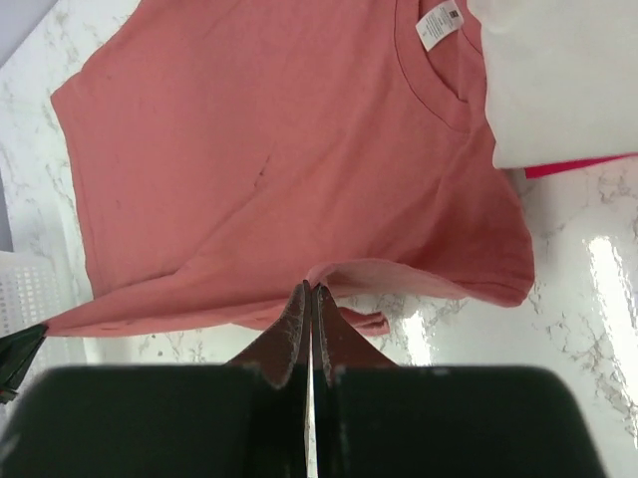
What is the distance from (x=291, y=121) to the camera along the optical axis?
1.251ft

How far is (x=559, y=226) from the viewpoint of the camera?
0.873 feet

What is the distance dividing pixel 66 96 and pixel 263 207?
0.444 metres

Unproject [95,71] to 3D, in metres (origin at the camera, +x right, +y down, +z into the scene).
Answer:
(-0.324, -0.247, 0.562)

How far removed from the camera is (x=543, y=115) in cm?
19.2

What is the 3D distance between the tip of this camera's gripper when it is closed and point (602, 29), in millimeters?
167

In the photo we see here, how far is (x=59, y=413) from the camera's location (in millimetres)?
31

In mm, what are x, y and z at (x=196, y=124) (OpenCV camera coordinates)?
(-141, -135, 454)

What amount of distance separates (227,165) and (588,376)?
374 millimetres

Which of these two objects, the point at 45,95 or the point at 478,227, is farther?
the point at 45,95

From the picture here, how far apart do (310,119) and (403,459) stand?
0.365 m

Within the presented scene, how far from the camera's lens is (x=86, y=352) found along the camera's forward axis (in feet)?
2.074

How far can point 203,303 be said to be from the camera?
1.489ft

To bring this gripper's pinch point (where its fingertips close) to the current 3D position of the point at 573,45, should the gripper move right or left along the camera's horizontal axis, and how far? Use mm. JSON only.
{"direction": "right", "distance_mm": 118}

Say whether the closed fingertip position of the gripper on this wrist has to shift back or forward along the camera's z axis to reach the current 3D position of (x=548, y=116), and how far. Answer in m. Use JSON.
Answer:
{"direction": "forward", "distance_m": 0.042}

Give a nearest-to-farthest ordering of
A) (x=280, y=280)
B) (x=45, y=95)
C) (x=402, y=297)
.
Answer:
(x=402, y=297) → (x=280, y=280) → (x=45, y=95)

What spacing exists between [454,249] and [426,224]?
0.030 meters

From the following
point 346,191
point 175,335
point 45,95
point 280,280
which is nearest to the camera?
point 346,191

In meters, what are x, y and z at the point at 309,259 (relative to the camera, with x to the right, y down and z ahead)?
(-0.007, 0.019, 0.381)

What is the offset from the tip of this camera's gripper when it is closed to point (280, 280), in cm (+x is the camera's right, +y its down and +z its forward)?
(-3.6, 2.1, 25.2)

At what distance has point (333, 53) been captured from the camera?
0.351 m

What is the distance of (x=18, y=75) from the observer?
0.697 meters

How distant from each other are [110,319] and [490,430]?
545mm

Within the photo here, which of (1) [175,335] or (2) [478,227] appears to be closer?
(2) [478,227]

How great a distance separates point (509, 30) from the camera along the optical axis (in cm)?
19.7

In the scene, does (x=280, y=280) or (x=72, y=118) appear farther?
(x=72, y=118)

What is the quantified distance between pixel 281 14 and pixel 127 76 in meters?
0.264
